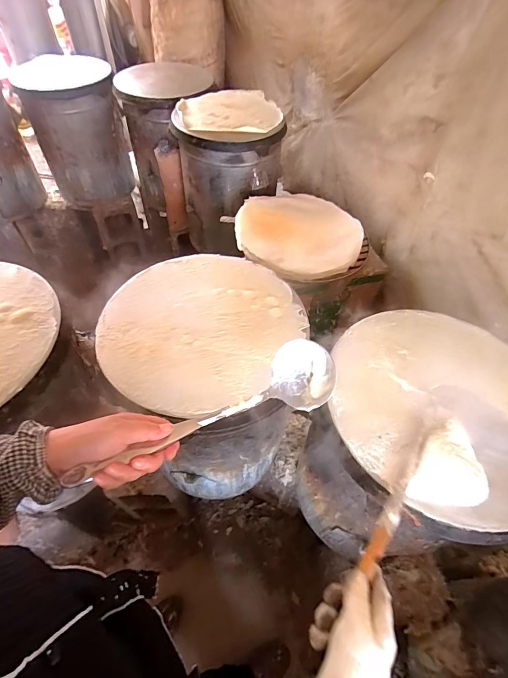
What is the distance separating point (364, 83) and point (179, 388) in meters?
1.073

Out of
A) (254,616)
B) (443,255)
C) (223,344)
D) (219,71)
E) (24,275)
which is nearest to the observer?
(223,344)

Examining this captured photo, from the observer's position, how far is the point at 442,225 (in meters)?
0.968

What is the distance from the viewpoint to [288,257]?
1.027m

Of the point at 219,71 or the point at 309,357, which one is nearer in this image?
the point at 309,357

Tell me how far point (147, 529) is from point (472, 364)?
3.835 ft

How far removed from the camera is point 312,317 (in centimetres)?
117.6

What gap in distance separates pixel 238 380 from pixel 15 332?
0.416 m

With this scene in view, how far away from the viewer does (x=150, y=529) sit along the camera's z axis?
1.258 m

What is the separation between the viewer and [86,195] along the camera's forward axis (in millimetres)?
1796

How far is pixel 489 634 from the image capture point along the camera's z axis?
56.5 centimetres

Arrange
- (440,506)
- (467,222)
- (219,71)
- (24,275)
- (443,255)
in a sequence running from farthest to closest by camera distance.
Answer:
(219,71) → (443,255) → (467,222) → (24,275) → (440,506)

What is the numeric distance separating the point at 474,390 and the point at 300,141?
1292 millimetres

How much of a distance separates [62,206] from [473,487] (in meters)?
2.061

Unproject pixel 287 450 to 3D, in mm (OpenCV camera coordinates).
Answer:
(93, 309, 989)

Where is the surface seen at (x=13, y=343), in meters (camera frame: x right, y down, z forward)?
(-0.426, 0.007, 0.630)

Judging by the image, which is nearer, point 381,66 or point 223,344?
point 223,344

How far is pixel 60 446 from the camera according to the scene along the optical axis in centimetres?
35.0

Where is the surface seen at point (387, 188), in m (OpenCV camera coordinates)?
(0.418, -0.470, 1.112)

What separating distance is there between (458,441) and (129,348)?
54.9cm

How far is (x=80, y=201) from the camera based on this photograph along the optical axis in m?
1.835

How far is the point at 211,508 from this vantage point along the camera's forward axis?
1.299 m

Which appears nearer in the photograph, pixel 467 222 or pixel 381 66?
pixel 467 222
